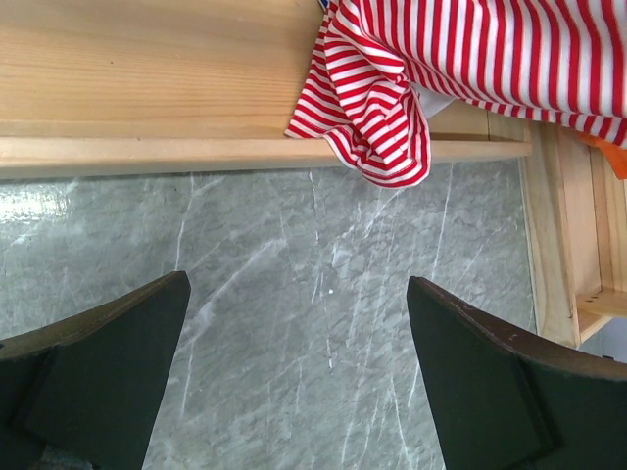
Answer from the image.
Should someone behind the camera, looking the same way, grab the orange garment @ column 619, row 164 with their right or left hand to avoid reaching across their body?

Right

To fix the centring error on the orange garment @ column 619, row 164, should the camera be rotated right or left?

Right

